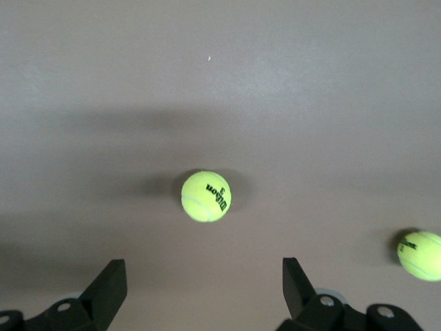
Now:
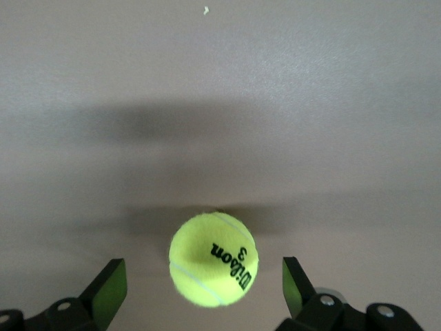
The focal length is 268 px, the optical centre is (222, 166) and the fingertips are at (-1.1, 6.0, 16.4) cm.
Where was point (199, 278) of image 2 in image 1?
[198, 200]
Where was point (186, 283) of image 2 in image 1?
[191, 204]
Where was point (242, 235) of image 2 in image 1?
[223, 182]
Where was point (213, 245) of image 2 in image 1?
[207, 184]
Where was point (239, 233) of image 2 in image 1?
[221, 181]
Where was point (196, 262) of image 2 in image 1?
[197, 192]
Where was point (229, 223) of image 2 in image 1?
[216, 176]
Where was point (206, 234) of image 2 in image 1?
[203, 179]
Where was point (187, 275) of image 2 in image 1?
[192, 199]
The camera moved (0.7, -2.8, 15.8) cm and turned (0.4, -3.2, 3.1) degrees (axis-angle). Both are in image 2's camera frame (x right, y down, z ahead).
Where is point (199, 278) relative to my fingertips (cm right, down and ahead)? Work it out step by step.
Same point in image 1: (198, 200)
Lens distortion: small
Without the rotation = (198, 200) rotated by (-0.4, 3.2, -3.1) degrees = (215, 203)
Parallax in y = 203 - 278 = -75 px
Pixels from centre = 203 - 166 = 37 px
Depth = (focal length * move down - pixels from centre * move ahead) / parallax = (268 * (-2.8) - 37 * 15.8) / (-75) = (-750.4 - 584.6) / (-75) = -1335 / (-75) = 17.8 cm
Right of the camera = (x - centre x) * depth / focal length = (199 - 222) * 17.8 / 268 = -1.5 cm
Down from the camera = (y - centre y) * depth / focal length = (278 - 166) * 17.8 / 268 = 7.4 cm
From the fingertips = (right, down, depth) - fingertips = (-1.5, 7.4, 17.8) - (-1.1, 6.0, 16.4) = (-0.4, 1.4, 1.4) cm
Is that point where the fingertips would close? maybe
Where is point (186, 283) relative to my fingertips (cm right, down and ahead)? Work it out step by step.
Same point in image 1: (191, 204)
Lens distortion: small
Without the rotation = (191, 204) rotated by (-0.4, 3.2, -3.1) degrees = (208, 207)
Parallax in y = 207 - 283 = -76 px
Pixels from centre = 207 - 166 = 41 px
Depth = (focal length * move down - pixels from centre * move ahead) / parallax = (268 * (-2.8) - 41 * 15.8) / (-76) = (-750.4 - 647.8) / (-76) = -1398.2 / (-76) = 18.4 cm
Right of the camera = (x - centre x) * depth / focal length = (186 - 222) * 18.4 / 268 = -2.5 cm
Down from the camera = (y - centre y) * depth / focal length = (283 - 166) * 18.4 / 268 = 8.0 cm
From the fingertips = (right, down, depth) - fingertips = (-2.5, 8.0, 18.4) - (-1.1, 6.0, 16.4) = (-1.4, 2.0, 2.0) cm
Is that point where the fingertips would close? no
